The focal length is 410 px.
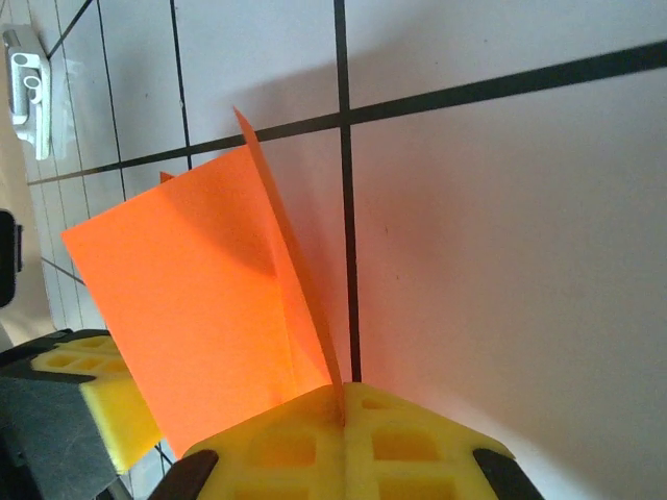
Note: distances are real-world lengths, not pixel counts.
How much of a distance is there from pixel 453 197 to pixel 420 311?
0.030 metres

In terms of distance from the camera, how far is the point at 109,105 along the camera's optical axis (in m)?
0.253

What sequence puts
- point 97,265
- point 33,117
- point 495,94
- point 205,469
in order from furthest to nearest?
point 33,117 > point 97,265 > point 495,94 > point 205,469

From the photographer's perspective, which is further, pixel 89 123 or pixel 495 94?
pixel 89 123

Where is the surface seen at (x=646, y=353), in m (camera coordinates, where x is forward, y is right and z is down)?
(0.070, 0.054, 0.017)

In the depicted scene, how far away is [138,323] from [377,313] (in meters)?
0.065

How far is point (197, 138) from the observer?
17.6cm

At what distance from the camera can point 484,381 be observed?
0.094m

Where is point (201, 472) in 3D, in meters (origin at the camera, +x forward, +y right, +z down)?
(0.059, -0.019, 0.031)

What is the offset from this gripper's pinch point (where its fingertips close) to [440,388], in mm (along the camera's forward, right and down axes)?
(10, 25, -1)

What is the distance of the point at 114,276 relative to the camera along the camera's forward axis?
108 mm

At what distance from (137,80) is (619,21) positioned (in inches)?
8.58

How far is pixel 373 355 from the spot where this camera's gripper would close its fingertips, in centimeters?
2.8

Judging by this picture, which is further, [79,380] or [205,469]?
[79,380]

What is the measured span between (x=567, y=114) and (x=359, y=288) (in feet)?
0.219

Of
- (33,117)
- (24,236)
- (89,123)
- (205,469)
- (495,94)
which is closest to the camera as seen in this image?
(205,469)

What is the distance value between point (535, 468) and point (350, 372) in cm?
5.6

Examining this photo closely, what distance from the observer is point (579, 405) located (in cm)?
7.9

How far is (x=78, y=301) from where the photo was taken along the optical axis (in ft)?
1.389

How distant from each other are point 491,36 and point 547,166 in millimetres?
28

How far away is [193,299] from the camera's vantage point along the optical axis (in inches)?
4.32

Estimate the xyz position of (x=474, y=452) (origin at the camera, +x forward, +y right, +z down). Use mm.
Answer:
(61, 21, 30)

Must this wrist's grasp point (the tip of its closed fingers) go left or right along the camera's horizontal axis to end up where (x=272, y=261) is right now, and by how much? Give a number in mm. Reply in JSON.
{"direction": "left", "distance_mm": 18}

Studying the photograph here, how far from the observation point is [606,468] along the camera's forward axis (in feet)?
0.254

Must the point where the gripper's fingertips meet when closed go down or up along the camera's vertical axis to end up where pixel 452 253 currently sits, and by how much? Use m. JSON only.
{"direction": "up", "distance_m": 0.035}

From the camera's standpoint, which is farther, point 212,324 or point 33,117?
point 33,117

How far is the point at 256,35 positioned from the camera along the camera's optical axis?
13.4cm
